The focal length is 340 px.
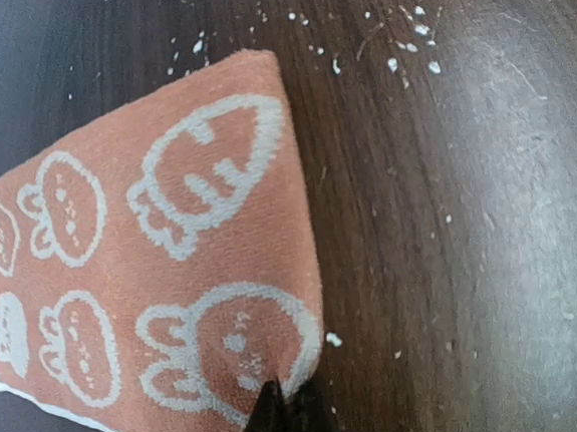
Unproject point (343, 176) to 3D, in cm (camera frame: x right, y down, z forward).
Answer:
(1.6, -1.2, 9.9)

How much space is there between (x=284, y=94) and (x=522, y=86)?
0.08 meters

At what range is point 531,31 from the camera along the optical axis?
80 mm

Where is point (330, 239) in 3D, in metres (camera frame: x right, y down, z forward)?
(0.012, 0.007, 0.098)

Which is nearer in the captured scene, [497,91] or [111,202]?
[497,91]

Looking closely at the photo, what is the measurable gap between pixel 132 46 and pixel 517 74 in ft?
0.53

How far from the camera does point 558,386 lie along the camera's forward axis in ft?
0.23

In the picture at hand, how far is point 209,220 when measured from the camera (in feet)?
0.33

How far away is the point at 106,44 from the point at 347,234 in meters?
0.16

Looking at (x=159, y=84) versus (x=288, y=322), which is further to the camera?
(x=159, y=84)

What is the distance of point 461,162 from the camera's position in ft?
0.29

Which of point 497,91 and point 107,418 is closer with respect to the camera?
point 497,91

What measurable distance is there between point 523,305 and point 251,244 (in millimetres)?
81

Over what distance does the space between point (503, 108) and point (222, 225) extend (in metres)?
0.09

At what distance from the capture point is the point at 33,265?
13.4cm

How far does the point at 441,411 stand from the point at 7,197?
0.730 ft

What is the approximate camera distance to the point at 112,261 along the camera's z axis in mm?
113

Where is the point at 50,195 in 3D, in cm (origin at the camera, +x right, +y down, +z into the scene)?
(-11.0, -1.0, 12.9)

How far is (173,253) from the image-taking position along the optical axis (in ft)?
0.34

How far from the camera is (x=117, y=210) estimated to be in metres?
0.11

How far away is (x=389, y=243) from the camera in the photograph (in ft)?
0.30
